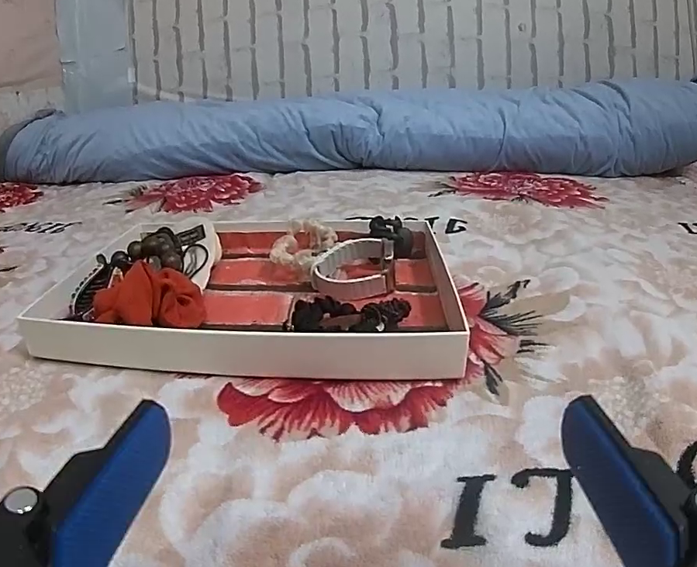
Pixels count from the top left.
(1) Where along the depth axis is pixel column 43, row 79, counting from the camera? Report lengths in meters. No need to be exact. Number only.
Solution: 1.15
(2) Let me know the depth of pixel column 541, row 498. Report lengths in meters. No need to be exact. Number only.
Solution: 0.20
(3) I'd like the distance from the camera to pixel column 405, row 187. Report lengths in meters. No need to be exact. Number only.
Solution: 0.78
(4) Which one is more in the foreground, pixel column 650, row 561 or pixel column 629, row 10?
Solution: pixel column 650, row 561
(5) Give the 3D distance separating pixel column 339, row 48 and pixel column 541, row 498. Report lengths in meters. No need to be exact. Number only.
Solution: 1.29
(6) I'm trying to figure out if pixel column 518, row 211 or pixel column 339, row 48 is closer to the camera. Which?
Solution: pixel column 518, row 211
